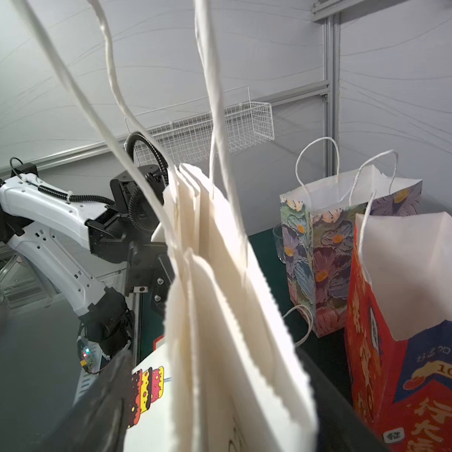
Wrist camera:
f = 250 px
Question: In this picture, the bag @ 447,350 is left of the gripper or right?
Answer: Looks like right.

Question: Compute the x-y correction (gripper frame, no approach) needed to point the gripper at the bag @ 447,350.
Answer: Move 22.1cm to the right and 11.8cm down.

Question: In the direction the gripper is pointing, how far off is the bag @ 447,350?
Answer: Close to 9.9cm.

